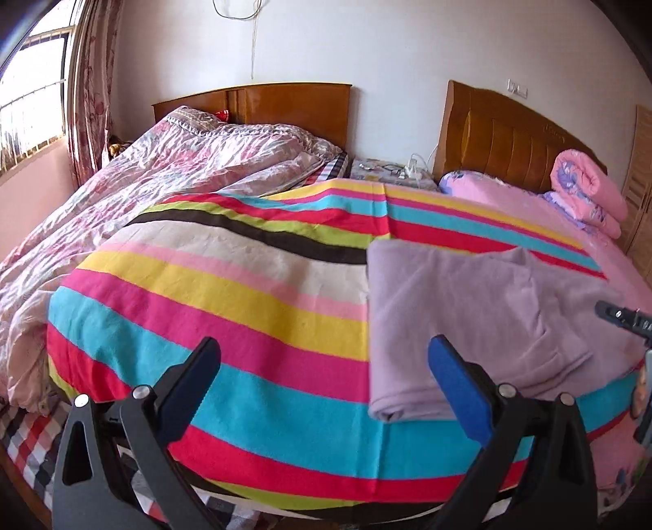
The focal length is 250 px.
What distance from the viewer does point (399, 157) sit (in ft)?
4.92

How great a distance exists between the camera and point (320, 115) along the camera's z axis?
53.49 inches

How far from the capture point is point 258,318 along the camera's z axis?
0.24 m

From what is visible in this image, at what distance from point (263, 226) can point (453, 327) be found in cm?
29.6

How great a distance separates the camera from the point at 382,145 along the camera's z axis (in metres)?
1.47

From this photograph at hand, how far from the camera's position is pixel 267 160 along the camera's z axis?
1.03m

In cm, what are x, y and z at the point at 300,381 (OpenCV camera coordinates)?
(-2.1, 9.8, 20.2)

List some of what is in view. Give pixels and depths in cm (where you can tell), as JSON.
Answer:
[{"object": "rolled pink quilt", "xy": [587, 191]}, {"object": "lilac pants", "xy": [481, 326], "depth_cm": 22.2}, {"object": "striped blanket", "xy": [228, 294], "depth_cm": 25.0}, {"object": "crumpled floral quilt", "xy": [155, 179], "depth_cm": 97.3}]

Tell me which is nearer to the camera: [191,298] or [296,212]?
[191,298]

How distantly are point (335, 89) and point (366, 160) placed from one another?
0.50 metres

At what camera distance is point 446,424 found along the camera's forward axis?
0.17 meters

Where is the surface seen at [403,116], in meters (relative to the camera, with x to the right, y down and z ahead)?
(0.494, -0.951, 1.321)

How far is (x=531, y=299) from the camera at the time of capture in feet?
0.75

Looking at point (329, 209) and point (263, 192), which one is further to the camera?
point (263, 192)

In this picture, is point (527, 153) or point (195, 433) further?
point (527, 153)

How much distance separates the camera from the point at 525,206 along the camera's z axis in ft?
3.16

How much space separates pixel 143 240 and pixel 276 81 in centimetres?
151.0

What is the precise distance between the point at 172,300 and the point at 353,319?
197 mm
